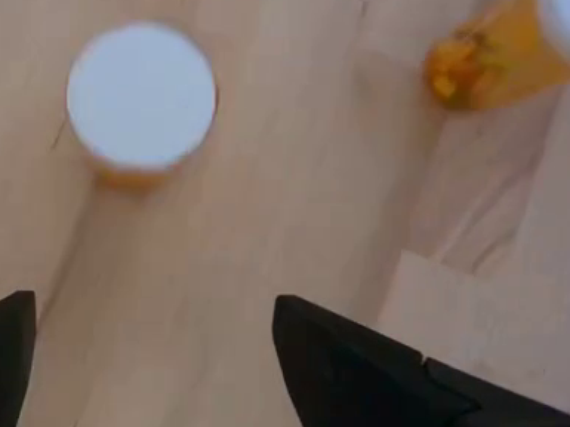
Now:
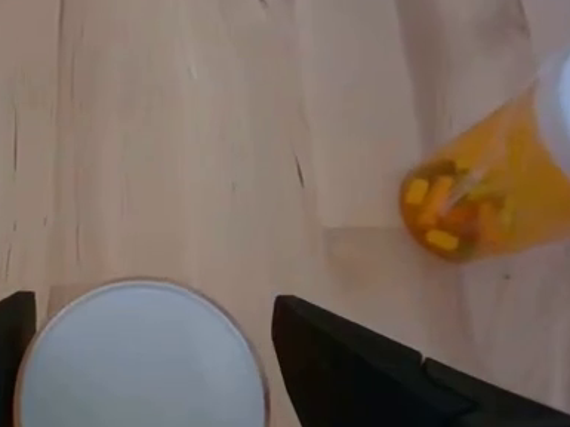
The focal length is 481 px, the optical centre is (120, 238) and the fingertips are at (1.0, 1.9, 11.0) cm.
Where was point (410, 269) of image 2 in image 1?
[410, 108]
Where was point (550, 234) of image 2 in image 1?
[529, 96]
